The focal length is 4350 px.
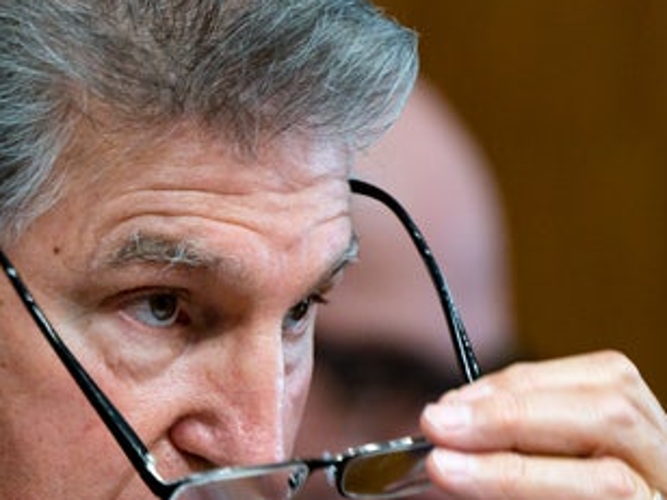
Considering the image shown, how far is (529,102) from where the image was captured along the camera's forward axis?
8.11m

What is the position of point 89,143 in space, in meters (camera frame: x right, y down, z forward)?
(-0.23, -0.10, 4.04)

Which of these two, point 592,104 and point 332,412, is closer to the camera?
point 332,412

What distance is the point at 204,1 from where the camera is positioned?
4098 millimetres

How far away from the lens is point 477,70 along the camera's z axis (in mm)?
8097

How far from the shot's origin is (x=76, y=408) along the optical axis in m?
4.00

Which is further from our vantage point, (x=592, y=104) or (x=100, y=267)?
(x=592, y=104)

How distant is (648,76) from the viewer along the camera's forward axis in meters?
8.13

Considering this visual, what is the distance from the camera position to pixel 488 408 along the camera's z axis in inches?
153

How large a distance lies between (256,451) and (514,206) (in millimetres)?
4158

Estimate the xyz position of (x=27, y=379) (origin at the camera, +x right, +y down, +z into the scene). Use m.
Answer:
(-0.28, 0.12, 4.02)

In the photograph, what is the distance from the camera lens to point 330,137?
427 cm

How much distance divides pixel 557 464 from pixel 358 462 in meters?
0.19

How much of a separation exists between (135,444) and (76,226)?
0.76 feet

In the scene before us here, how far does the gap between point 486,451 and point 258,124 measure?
42 centimetres

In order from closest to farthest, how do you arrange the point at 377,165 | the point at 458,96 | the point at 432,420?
the point at 432,420, the point at 377,165, the point at 458,96

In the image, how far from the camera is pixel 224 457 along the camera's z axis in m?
4.04

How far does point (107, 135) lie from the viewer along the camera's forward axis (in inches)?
159

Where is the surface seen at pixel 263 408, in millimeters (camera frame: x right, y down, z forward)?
(-66, 148, 4077)

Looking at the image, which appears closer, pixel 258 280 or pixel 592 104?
pixel 258 280

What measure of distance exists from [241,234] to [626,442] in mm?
412

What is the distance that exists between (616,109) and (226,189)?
13.4 ft

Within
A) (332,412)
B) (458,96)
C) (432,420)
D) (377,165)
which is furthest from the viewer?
(458,96)
